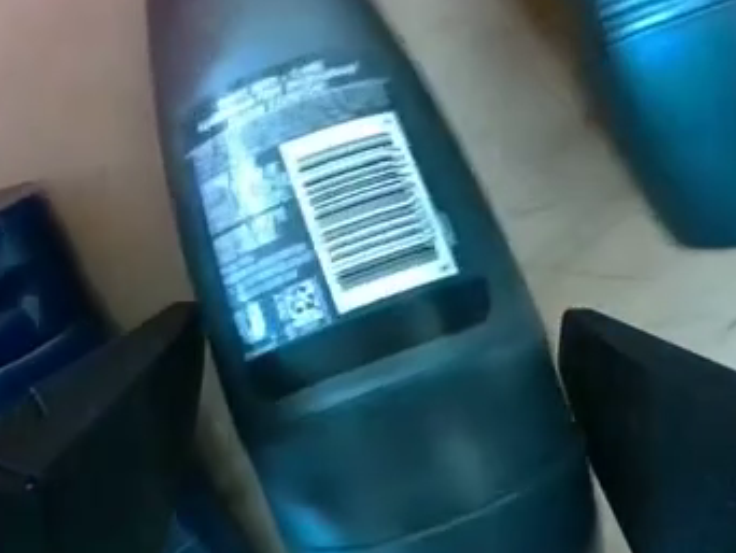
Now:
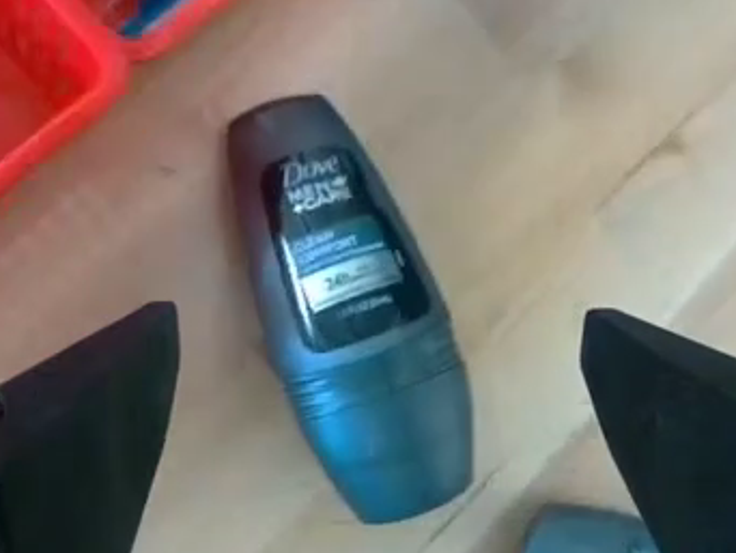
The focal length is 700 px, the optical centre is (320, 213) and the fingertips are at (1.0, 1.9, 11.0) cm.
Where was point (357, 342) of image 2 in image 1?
out of view
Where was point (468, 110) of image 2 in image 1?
out of view
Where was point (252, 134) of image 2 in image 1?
out of view
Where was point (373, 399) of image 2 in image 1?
out of view
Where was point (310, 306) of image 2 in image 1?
out of view
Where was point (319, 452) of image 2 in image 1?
[617, 116]
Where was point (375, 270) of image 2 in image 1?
out of view
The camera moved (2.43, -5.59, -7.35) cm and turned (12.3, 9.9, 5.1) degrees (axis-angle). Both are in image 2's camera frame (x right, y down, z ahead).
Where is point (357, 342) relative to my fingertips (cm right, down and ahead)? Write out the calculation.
Same point in image 1: out of view, so can't triangulate
Depth by eye ≈ 16.7 cm
Right of the camera = (x - centre x) · depth / focal length = (357 - 320) · 16.7 / 700 = 0.9 cm
Down from the camera = (y - centre y) · depth / focal length = (342 - 213) · 16.7 / 700 = 3.1 cm
Offset = (right, down, depth) - fingertips = (0.9, 3.1, 16.7) - (1.0, 1.9, 11.0) = (-0.1, 1.2, 5.7) cm
Between the fingers? no
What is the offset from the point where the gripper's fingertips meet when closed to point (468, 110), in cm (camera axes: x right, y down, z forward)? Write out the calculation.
Same point in image 1: out of view, so can't triangulate
Depth by eye ≈ 22.1 cm
Right of the camera = (x - centre x) · depth / focal length = (468 - 320) · 22.1 / 700 = 4.7 cm
Down from the camera = (y - centre y) · depth / focal length = (110 - 213) · 22.1 / 700 = -3.3 cm
Offset = (right, down, depth) - fingertips = (4.7, -3.3, 22.1) - (1.0, 1.9, 11.0) = (3.7, -5.2, 11.1) cm
Between the fingers? no
